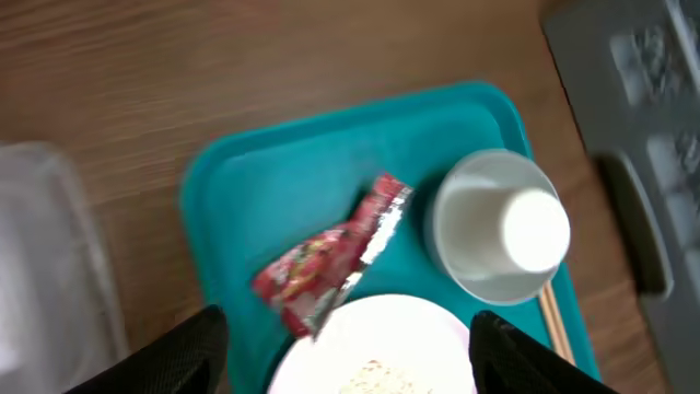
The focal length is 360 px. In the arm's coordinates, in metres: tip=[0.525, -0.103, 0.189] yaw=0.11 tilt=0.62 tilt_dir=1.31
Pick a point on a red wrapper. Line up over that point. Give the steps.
Red wrapper: pixel (327, 259)
Spot straight below the gripper: (289, 270)
Gap right in the picture ≈ 0.028 m
Gap up in the picture ≈ 0.008 m
Picture right, in the arm's axes = (cos(yaw), sin(yaw)) = (cos(0.11), sin(0.11)) = (0.994, 0.110)
Picture up, in the arm's axes = (-sin(yaw), cos(yaw)) = (-0.110, 0.994)
Move = gap right * picture right + gap up * picture up = 0.028 * (0.994, 0.110) + 0.008 * (-0.110, 0.994) = (0.027, 0.011) m
Target = tip + move = (0.525, -0.103) + (0.027, 0.011) = (0.552, -0.092) m
Distance to move = sqrt(0.027^2 + 0.011^2) = 0.029 m
Lined up already (within 0.02 m)? 0.029 >= 0.02, so no
